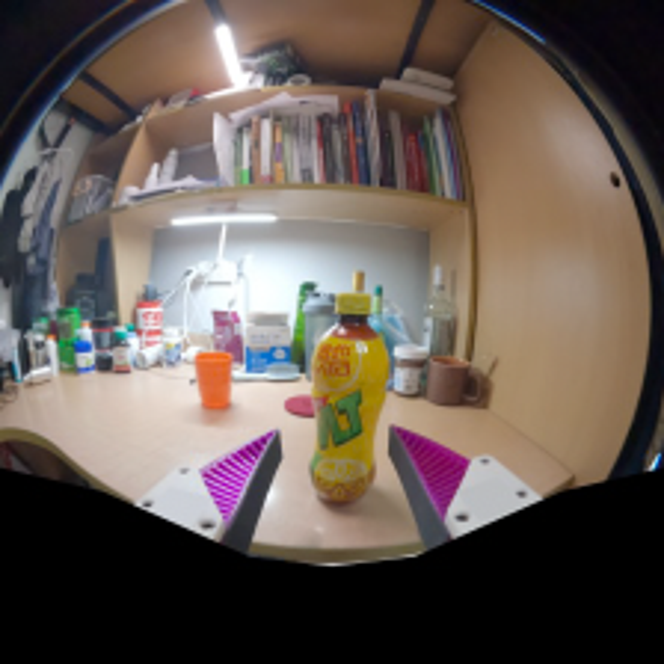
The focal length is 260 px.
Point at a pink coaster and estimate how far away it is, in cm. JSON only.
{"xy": [300, 404], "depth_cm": 47.8}
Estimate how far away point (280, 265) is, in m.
0.88
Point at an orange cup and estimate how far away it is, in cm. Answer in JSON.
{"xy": [211, 369], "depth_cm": 41.0}
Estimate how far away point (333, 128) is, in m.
0.52
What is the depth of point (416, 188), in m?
0.56
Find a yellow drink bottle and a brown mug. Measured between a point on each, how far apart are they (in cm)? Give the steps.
Yellow drink bottle: at (351, 363), depth ~ 19.6 cm
Brown mug: at (449, 377), depth ~ 48.9 cm
Difference across the image ~ 23.5 cm
Depth difference = 48.9 - 19.6 = 29.3 cm
Total distance = sqrt(difference across the image**2 + depth difference**2) = sqrt(23.5**2 + 29.3**2) = 37.6 cm
